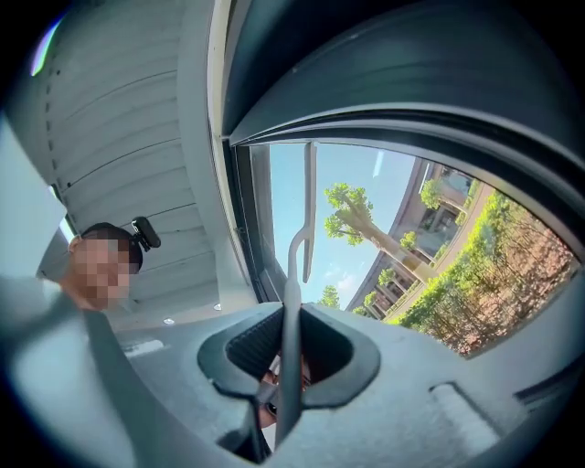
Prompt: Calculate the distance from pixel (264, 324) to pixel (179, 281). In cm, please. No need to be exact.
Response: Just about 237 centimeters.

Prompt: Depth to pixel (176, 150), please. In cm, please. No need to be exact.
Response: The depth is 96 centimeters.

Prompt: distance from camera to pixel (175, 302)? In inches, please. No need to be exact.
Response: Looks like 68 inches.

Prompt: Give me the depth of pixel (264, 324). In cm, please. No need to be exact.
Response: Its depth is about 8 centimeters.

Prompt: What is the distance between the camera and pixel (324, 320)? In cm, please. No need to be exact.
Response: 7 centimeters.

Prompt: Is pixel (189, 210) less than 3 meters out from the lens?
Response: Yes.

